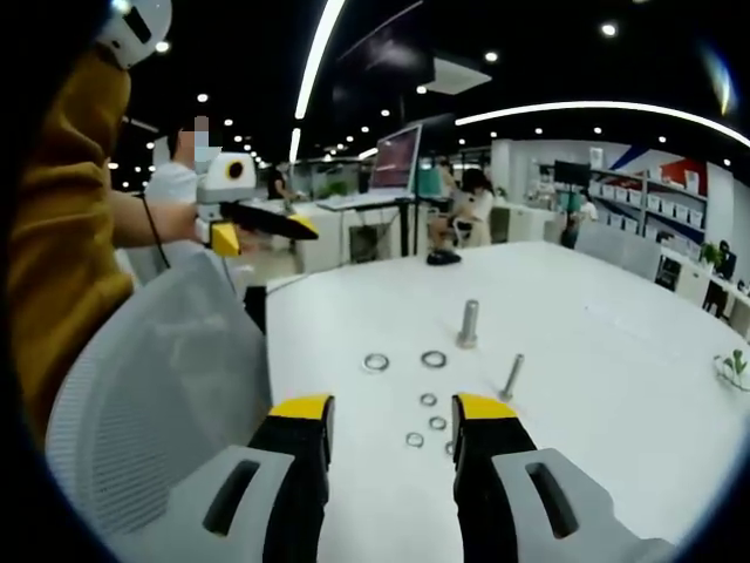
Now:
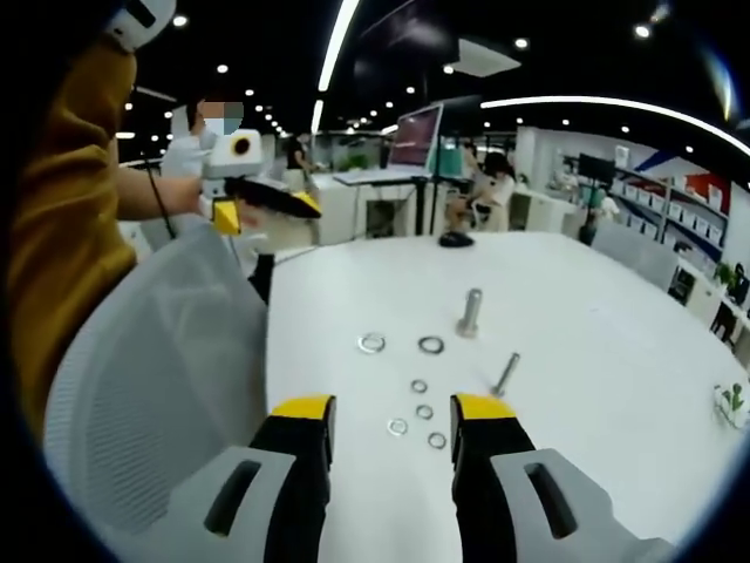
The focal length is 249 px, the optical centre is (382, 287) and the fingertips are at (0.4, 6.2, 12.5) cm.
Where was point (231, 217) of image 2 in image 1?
[230, 238]
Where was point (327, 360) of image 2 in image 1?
[332, 383]
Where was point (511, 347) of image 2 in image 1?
[514, 350]
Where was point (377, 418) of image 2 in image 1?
[386, 433]
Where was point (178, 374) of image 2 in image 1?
[183, 406]
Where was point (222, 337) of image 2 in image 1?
[223, 367]
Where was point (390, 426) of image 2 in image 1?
[399, 440]
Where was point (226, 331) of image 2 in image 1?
[227, 362]
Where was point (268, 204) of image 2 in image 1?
[263, 229]
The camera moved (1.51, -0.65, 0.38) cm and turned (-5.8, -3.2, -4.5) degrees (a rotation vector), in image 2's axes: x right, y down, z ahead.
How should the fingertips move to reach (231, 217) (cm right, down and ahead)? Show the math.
In image 1: (230, 238)
Lens distortion: too large to triangulate
Estimated depth ≈ 19.2 cm
Right of the camera ≈ -13.9 cm
Down from the camera ≈ -6.4 cm
From the fingertips = (right, down, depth) − fingertips = (-13.9, -6.4, 19.2) − (0.4, 6.2, 12.5) = (-14.3, -12.6, 6.7) cm
Would the fingertips close on that exact spot? no
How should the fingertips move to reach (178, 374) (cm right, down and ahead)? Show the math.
In image 1: (183, 406)
Lens distortion: large, but it has little effect on this depth
With the camera's turn undone = (183, 406) rotated by (5.8, 3.2, 4.5) degrees = (205, 358)
Disparity in x = 205 − 178 = 27 px
Pixels from centre = 205 − 382 = -177 px
Depth = (focal length × move right − pixels from centre × move ahead) / disparity = (249 × 1.51 − (-177) × 0.38) / 27 = (375.99 − (-67.26)) / 27 = 443.25 / 27 = 16.4 cm
Right of the camera ≈ -19.1 cm
Down from the camera ≈ 8.2 cm
From the fingertips = (right, down, depth) − fingertips = (-19.1, 8.2, 16.4) − (0.4, 6.2, 12.5) = (-19.5, 2.0, 3.9) cm
Would the fingertips close on that exact spot? no
